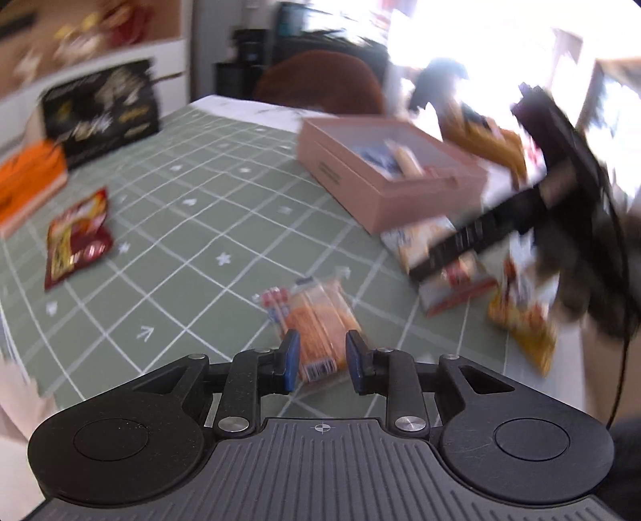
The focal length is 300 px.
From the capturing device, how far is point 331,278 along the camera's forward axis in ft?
0.871

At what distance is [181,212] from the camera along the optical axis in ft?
1.018

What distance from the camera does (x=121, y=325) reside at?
20.0 cm

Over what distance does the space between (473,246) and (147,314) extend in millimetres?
256

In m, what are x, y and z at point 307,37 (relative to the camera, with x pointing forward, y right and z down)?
(1.824, -0.104, -1.751)

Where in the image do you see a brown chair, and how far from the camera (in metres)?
[320,80], 0.984 metres

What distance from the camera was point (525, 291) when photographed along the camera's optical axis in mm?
231

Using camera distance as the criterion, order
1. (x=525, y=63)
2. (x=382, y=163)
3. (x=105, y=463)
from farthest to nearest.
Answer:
1. (x=525, y=63)
2. (x=382, y=163)
3. (x=105, y=463)

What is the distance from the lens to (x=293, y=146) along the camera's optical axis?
0.464 m

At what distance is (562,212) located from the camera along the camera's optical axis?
16.3 centimetres

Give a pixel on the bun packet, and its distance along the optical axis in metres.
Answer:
(316, 320), 0.204 metres

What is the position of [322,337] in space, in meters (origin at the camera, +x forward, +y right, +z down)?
(0.195, 0.001, 0.048)

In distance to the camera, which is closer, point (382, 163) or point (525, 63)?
point (382, 163)

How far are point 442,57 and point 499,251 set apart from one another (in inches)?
74.95

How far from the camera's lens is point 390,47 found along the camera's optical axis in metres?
1.661

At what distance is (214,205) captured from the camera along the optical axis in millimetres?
326

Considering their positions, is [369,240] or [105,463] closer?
[105,463]

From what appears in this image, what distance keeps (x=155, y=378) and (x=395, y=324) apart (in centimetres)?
19.5

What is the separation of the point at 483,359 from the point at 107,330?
12.29 inches
